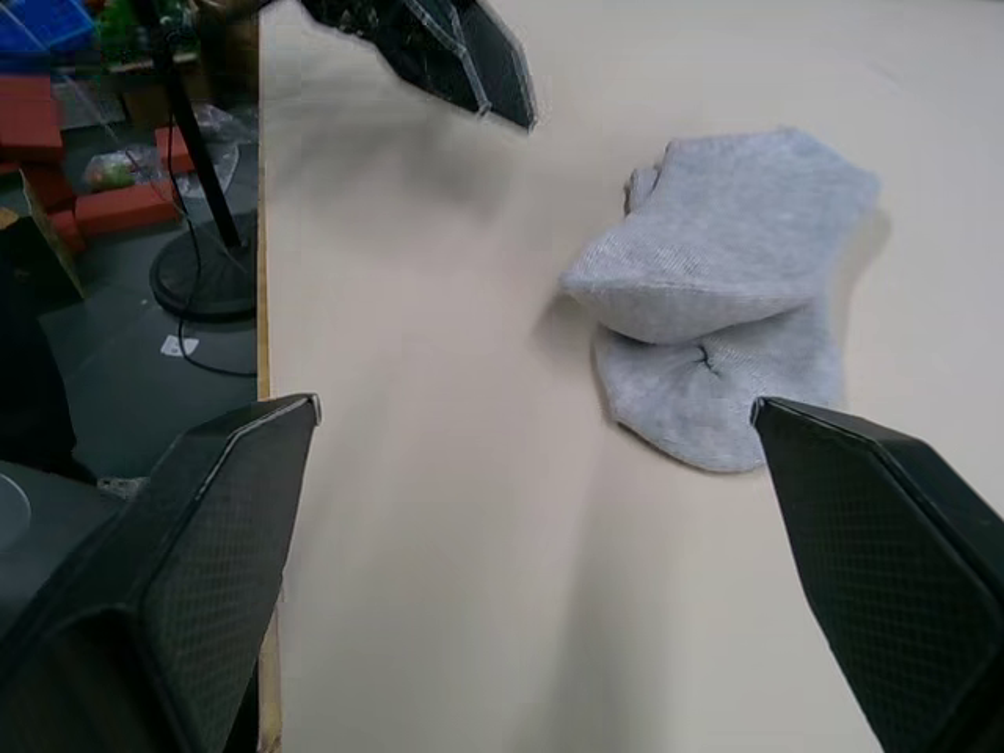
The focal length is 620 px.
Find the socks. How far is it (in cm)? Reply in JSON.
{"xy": [738, 298], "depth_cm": 18.7}
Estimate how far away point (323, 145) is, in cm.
31.5
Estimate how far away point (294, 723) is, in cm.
13.3
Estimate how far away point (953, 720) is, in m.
0.06
